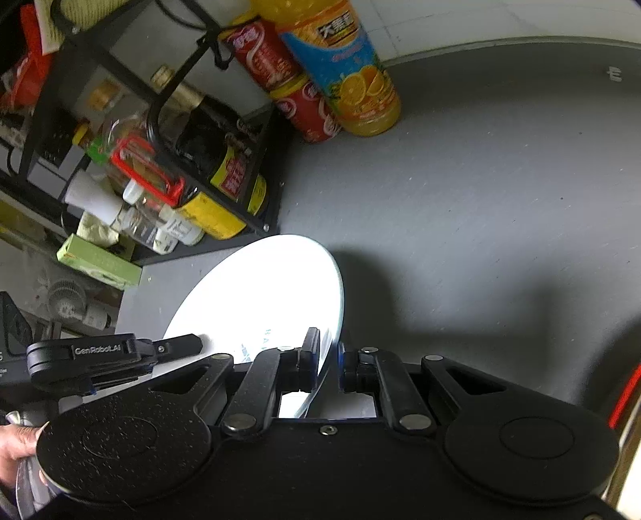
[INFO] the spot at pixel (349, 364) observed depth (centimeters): 9.6
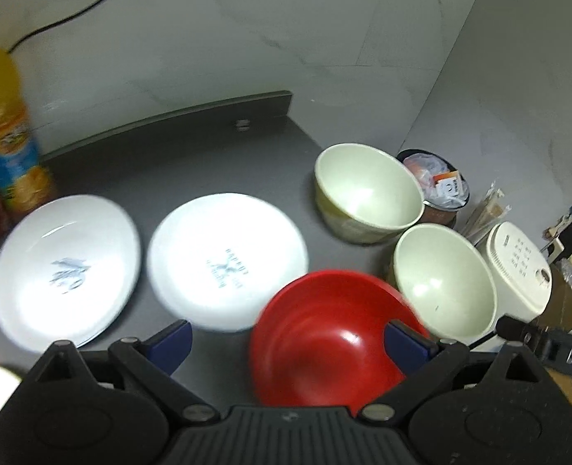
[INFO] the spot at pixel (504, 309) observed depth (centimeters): 45.3
